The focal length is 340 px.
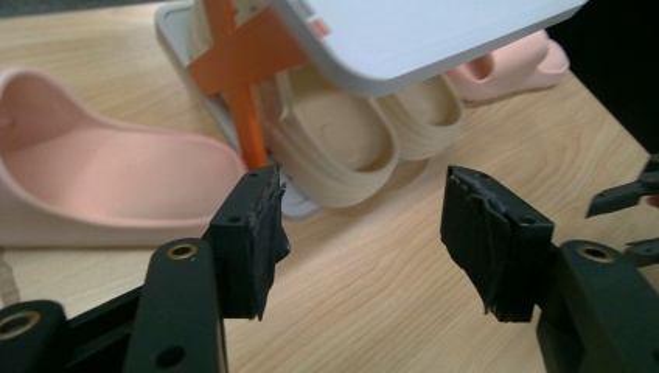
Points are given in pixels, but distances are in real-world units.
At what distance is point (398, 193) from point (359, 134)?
0.086 m

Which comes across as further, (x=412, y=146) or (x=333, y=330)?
(x=412, y=146)

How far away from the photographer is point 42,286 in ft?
0.702

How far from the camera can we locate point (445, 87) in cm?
32.9

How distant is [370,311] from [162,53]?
30.7 cm

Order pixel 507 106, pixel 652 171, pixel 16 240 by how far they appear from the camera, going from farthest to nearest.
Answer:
pixel 507 106 → pixel 652 171 → pixel 16 240

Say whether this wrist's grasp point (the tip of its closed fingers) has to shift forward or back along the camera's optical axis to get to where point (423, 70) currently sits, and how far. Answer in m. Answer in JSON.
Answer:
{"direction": "forward", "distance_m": 0.046}

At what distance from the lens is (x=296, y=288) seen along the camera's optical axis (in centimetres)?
26.1

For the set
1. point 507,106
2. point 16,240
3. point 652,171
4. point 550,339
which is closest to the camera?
point 550,339

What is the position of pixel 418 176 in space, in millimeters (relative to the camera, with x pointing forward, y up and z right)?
(351, 10, 95)

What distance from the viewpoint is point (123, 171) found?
23.6cm

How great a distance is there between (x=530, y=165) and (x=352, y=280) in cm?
28.8

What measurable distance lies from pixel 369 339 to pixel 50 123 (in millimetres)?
277

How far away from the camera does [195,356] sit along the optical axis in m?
0.047

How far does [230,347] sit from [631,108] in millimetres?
815

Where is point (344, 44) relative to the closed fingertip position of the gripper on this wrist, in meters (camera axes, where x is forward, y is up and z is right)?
(0.034, 0.068, -0.004)

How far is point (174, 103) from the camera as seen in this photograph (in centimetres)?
30.5

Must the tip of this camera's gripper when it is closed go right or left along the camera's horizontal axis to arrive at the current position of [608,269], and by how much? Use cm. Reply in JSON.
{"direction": "right", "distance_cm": 4.1}

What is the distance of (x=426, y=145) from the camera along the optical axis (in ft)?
1.009

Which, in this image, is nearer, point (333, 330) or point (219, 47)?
point (219, 47)

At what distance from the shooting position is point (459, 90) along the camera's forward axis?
0.401 m

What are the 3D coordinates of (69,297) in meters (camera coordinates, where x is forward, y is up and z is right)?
(0.215, -0.072, -0.167)

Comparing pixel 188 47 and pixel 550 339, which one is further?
pixel 188 47

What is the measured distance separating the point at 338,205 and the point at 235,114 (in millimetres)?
108

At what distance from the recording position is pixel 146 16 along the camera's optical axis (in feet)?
1.121

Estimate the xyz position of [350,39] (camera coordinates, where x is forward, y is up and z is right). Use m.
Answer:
(0.149, 0.065, 0.010)

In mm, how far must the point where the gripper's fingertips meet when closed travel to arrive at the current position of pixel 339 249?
181
